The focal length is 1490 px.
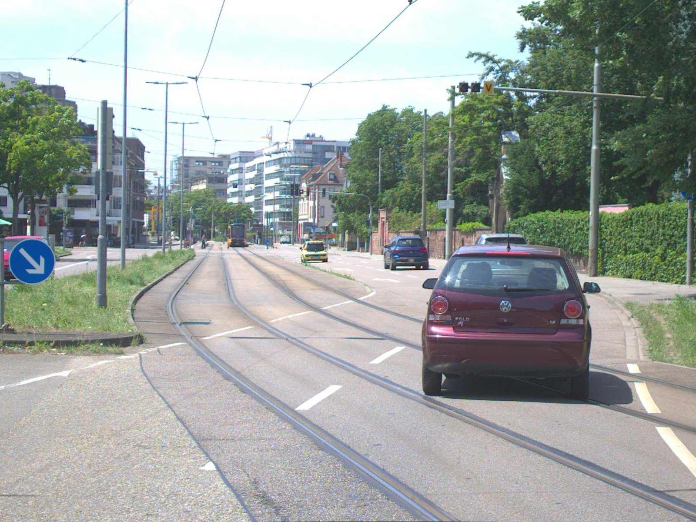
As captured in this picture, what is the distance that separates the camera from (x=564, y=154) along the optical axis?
65.9 meters

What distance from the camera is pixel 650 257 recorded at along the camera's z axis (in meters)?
49.1

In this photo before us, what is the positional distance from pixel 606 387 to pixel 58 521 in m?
8.71

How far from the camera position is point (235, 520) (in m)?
7.96

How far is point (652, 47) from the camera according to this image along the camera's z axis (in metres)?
34.4

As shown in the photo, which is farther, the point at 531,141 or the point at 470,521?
the point at 531,141

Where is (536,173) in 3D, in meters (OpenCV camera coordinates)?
(8.74, -4.03, 69.14)

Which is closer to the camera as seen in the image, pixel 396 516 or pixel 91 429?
pixel 396 516

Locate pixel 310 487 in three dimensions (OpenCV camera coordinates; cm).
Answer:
(-23, 135, 898)

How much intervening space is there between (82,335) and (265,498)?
11050 mm

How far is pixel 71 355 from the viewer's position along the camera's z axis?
18040 mm

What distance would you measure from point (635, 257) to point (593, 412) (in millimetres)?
39235

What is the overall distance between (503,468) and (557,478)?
477mm

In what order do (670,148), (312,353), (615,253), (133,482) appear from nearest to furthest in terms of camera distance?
(133,482)
(312,353)
(670,148)
(615,253)

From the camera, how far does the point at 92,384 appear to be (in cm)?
1486

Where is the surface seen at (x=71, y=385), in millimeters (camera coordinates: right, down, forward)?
(-2740, 1221, 14798)

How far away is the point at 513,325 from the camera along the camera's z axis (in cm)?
1341

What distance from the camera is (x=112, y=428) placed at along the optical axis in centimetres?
1140

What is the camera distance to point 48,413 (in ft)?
41.0

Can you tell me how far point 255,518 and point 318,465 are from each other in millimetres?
1773

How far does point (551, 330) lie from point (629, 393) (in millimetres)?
1920

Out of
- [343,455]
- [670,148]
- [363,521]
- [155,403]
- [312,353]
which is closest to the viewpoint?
[363,521]

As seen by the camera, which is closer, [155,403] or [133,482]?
[133,482]
